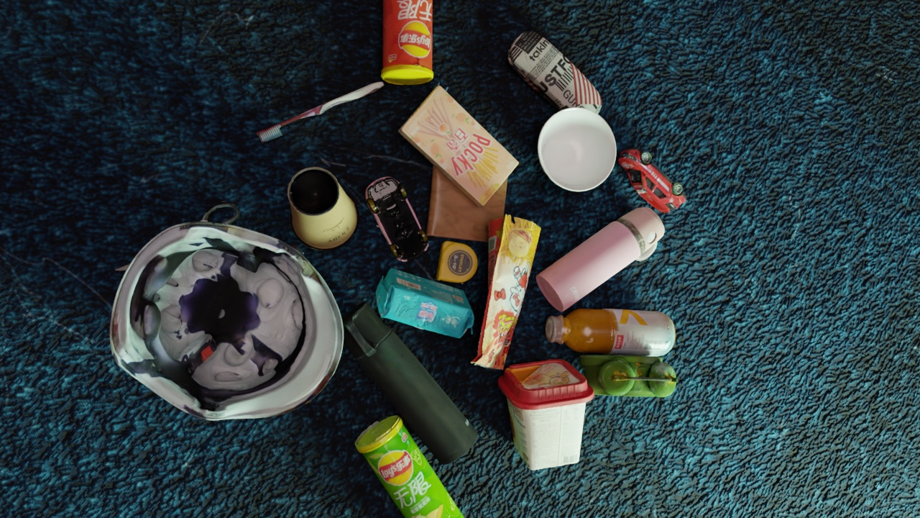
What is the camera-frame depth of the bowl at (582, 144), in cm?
95.6
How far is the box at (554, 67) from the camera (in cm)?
96.1
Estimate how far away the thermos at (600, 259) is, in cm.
97.5
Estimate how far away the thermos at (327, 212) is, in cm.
84.5
